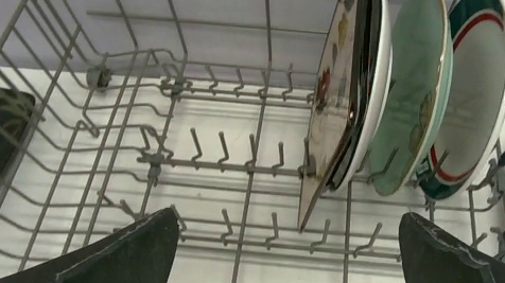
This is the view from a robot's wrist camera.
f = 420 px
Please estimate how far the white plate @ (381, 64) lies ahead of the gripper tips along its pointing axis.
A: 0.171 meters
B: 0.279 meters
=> A
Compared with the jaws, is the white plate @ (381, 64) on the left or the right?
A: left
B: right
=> B
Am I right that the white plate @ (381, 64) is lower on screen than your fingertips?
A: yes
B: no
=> B
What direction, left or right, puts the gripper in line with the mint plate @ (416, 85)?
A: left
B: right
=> B
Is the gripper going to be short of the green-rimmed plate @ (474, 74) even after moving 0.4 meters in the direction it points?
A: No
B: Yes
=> A
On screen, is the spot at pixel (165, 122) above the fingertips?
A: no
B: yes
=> B
